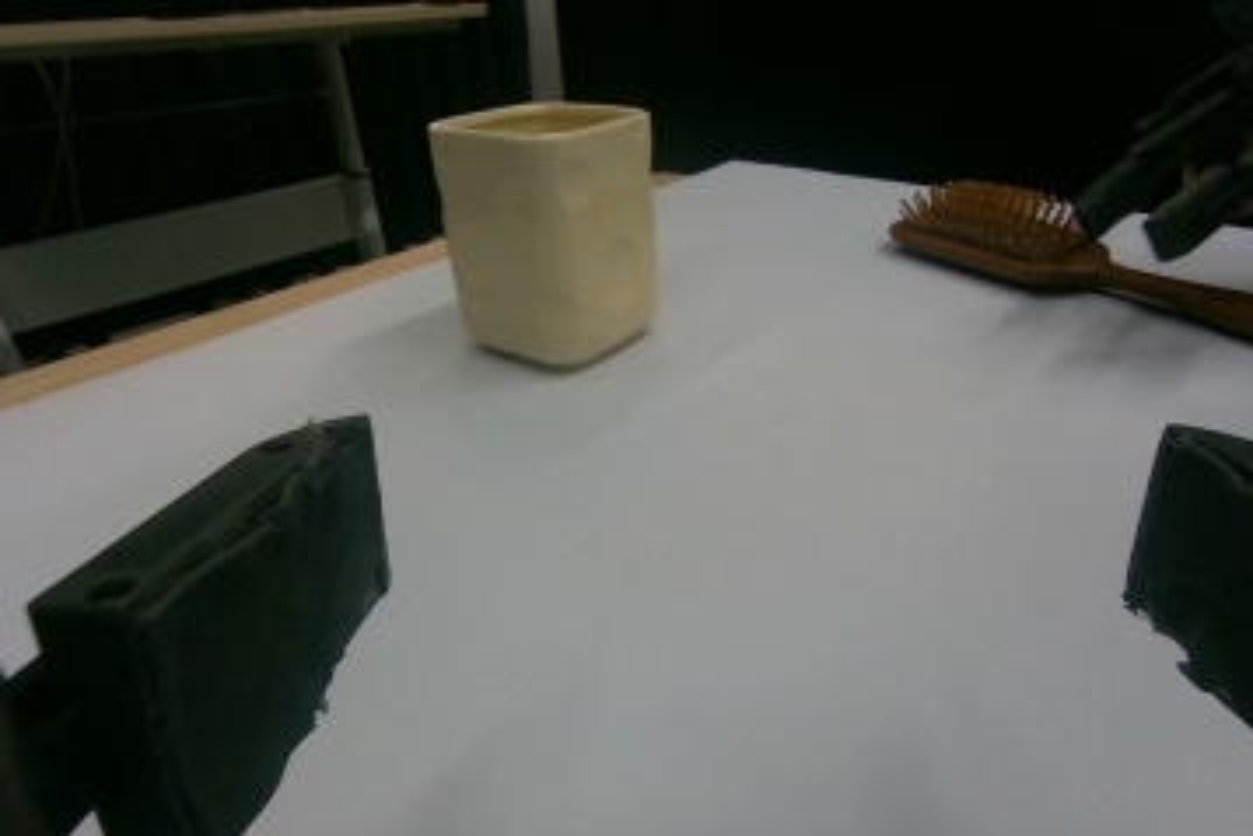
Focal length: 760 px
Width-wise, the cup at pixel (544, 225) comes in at 0.10 meters.
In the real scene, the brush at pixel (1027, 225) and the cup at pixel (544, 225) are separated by 0.29 meters, point to point.
